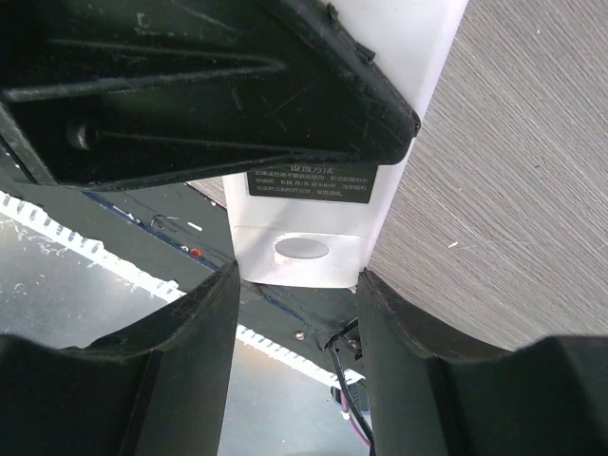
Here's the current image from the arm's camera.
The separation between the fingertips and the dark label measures 5.3 centimetres.
